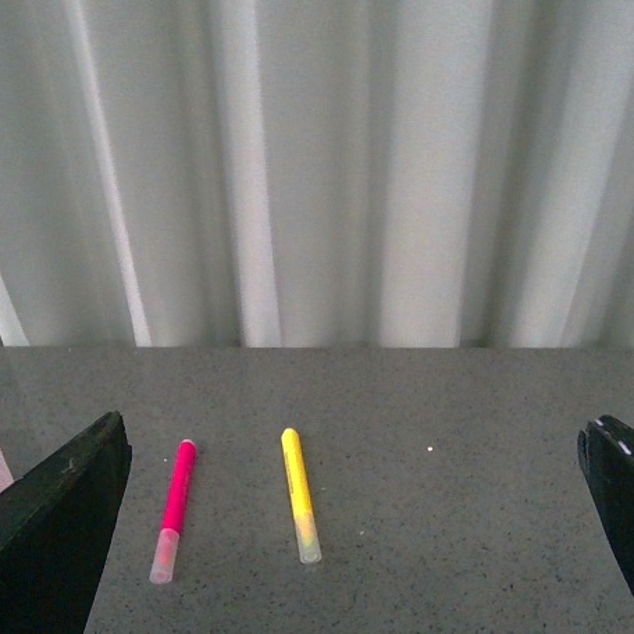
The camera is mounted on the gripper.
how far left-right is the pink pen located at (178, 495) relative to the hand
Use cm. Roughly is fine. left 11
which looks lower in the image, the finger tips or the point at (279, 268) the finger tips
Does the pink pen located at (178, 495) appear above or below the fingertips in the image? below
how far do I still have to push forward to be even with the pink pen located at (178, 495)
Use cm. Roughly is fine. 23
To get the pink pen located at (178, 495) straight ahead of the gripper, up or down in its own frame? down
